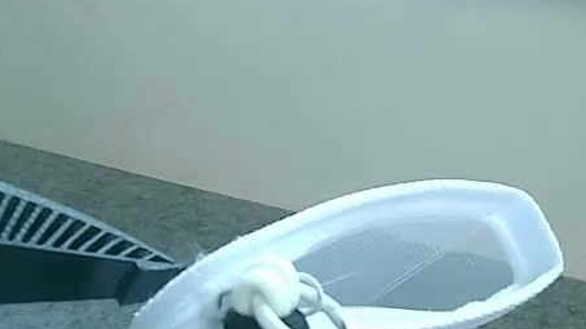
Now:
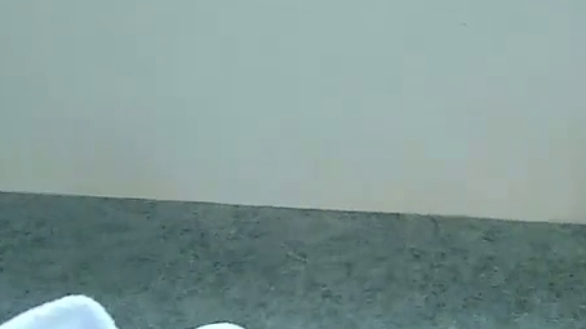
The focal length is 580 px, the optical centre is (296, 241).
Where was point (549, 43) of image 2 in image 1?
out of view
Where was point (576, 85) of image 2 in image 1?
out of view
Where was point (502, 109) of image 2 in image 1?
out of view
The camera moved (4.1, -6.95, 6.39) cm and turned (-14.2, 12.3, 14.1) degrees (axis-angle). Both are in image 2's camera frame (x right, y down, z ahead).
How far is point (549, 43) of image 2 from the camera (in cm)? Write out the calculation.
Match in image 1: out of view, so can't triangulate
Depth ≈ 39.5 cm
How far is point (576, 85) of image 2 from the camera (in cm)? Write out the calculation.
Match in image 1: out of view, so can't triangulate
Depth ≈ 41.4 cm
